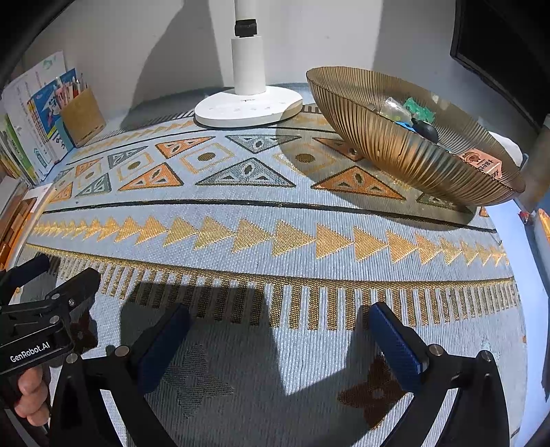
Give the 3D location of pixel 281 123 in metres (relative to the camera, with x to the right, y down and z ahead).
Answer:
(0.004, -0.147, 0.232)

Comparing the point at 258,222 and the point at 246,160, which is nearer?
the point at 258,222

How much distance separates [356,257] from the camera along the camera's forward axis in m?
0.130

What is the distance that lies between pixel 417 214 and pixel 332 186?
78mm

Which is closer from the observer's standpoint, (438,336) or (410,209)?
(438,336)

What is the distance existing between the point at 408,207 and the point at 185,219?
0.182 m

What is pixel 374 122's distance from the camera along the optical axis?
0.344ft

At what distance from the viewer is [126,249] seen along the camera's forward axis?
0.134m

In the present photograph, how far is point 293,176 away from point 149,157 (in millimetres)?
175

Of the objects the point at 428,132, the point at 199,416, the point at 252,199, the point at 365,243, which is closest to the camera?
the point at 199,416

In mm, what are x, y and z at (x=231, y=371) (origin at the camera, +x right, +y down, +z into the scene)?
(-24, 66, 93)

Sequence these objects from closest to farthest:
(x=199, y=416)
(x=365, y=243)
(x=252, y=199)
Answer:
(x=199, y=416) → (x=365, y=243) → (x=252, y=199)

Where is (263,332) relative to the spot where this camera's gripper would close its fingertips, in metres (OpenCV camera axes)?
(-0.008, 0.010, -0.024)

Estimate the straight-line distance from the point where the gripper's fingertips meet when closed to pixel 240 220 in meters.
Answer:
0.062

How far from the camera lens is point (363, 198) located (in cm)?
15.9

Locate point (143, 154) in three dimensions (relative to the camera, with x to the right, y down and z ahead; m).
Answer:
(-0.170, -0.113, 0.211)

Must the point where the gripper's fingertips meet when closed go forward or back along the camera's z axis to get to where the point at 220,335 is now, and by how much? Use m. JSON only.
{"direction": "back", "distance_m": 0.025}

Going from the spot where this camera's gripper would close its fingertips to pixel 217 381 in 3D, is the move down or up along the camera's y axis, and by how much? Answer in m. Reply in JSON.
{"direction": "down", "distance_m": 0.035}

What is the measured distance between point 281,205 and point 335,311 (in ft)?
0.276

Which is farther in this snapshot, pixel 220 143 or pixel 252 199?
pixel 220 143

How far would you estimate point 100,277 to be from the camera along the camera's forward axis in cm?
12.0

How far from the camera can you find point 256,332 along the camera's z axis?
0.345 ft

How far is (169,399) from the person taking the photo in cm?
8.1

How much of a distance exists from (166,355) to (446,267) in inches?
7.29

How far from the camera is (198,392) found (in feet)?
0.280

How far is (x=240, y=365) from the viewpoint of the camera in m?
0.095

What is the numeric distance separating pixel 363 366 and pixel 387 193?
0.139m
